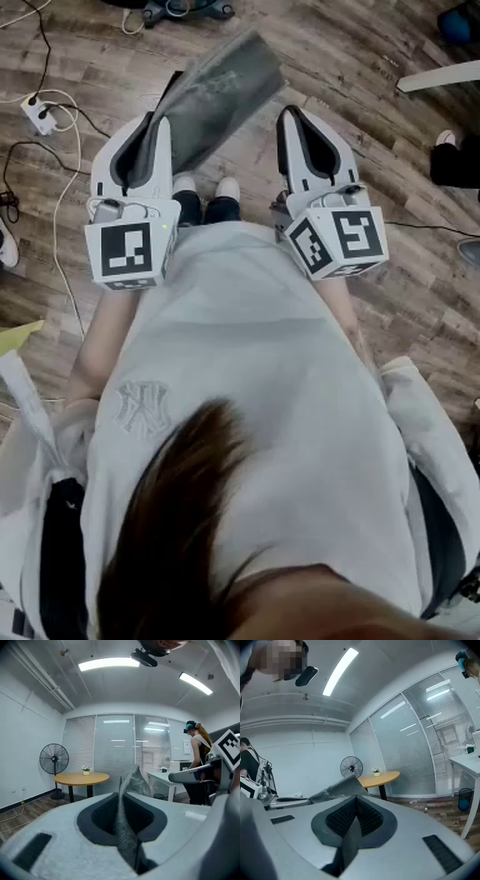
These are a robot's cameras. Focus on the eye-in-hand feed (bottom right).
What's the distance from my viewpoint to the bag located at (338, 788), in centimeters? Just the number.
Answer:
18.4
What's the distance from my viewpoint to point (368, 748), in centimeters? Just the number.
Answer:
213.9
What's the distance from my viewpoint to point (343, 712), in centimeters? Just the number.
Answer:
259.6
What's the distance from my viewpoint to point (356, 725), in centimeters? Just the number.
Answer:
236.9
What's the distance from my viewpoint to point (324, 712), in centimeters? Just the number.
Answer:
221.1
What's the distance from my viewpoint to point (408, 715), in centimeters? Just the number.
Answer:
121.1
